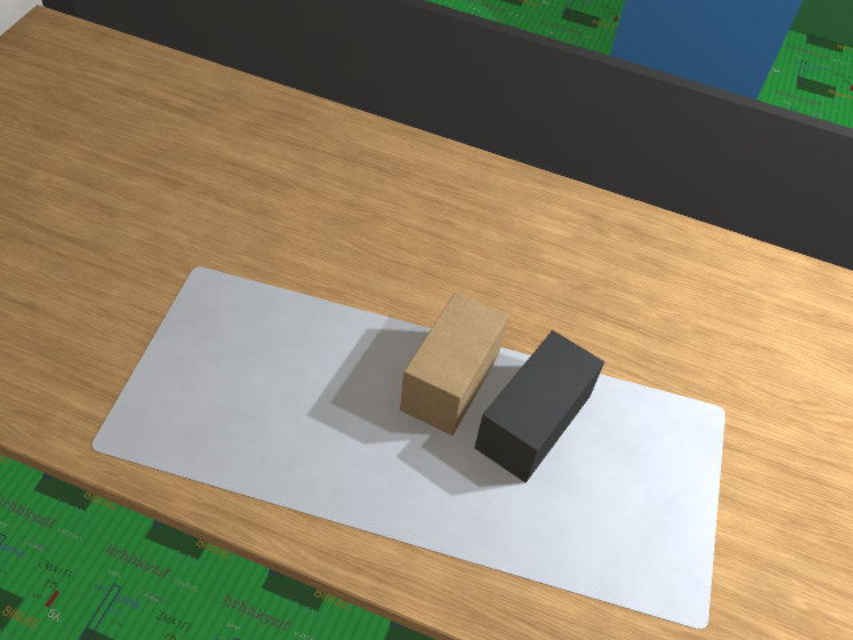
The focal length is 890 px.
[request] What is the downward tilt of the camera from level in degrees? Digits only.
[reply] 53
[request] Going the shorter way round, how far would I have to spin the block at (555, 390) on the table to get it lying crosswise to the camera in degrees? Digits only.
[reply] 54
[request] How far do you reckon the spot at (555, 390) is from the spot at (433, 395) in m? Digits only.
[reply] 0.14
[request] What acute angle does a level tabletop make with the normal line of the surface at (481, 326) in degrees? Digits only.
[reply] 90
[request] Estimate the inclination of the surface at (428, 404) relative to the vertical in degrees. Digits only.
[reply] 0
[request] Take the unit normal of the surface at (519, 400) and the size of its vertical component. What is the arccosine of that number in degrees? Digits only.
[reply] 0
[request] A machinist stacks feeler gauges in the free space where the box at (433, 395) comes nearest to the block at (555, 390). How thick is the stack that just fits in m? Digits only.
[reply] 0.03
